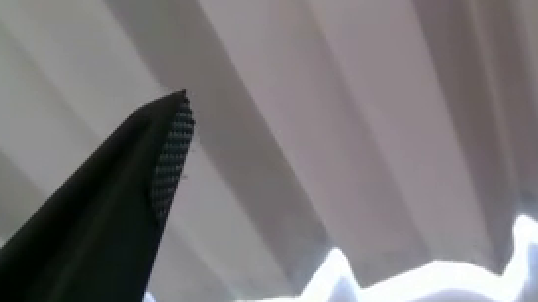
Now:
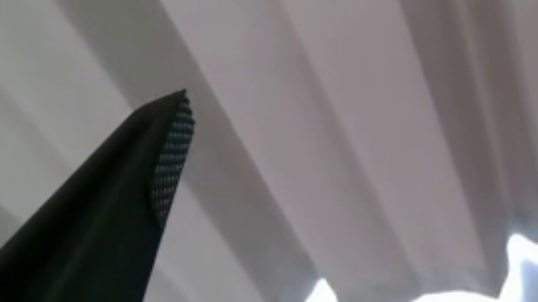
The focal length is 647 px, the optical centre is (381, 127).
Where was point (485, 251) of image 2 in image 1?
[490, 230]
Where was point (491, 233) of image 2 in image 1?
[497, 214]
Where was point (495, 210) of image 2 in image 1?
[501, 189]
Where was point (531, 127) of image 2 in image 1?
[536, 101]
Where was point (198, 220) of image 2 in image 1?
[218, 187]
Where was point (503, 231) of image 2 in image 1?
[509, 212]
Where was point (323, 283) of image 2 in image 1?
[336, 251]
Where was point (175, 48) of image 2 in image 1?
[196, 21]
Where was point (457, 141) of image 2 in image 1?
[465, 114]
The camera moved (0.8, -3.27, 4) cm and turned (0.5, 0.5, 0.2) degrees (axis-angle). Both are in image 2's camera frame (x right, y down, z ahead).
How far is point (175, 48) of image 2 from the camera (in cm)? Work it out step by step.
Same point in image 1: (196, 21)
Lens distortion: small
Without the rotation = (196, 21) rotated by (-0.5, -0.5, -0.2) degrees = (190, 27)
Shift in y = 27 - 48 = -21 px
Pixels from centre = 27 - 127 = -100 px
Depth = (focal length * move down - pixels from centre * move ahead) / shift = (647 * (-3.27) - (-100) * 4) / (-21) = (-2115.69 - (-400)) / (-21) = -1715.69 / (-21) = 81.7 cm
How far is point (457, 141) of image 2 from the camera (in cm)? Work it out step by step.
Same point in image 1: (465, 114)
Lens distortion: small
Without the rotation = (465, 114) rotated by (-0.5, -0.5, -0.2) degrees = (459, 119)
Shift in y = 119 - 141 = -22 px
Pixels from centre = 119 - 127 = -8 px
Depth = (focal length * move down - pixels from centre * move ahead) / shift = (647 * (-3.27) - (-8) * 4) / (-22) = (-2115.69 - (-32)) / (-22) = -2083.69 / (-22) = 94.7 cm
